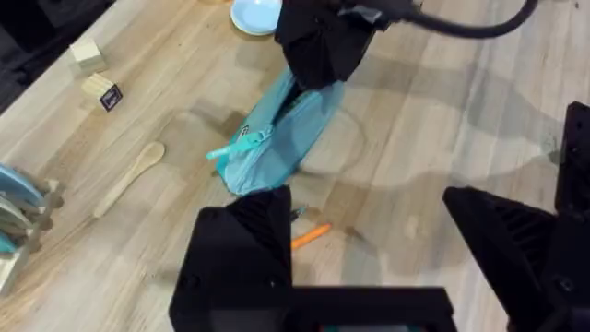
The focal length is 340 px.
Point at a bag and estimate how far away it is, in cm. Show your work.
Pixel: (276, 138)
Edge pixels: (227, 189), (318, 89)
Apparent size = √((318 − 227)² + (189 − 89)²) = 135 px
Actual size ≈ 15.0 cm
Depth = focal length × actual size / apparent size = 340 × 15.0 / 135 = 37.8 cm
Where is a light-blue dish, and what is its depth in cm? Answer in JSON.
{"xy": [255, 15], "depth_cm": 51.3}
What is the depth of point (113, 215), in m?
0.384
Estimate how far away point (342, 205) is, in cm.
42.5
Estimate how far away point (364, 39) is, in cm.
28.8
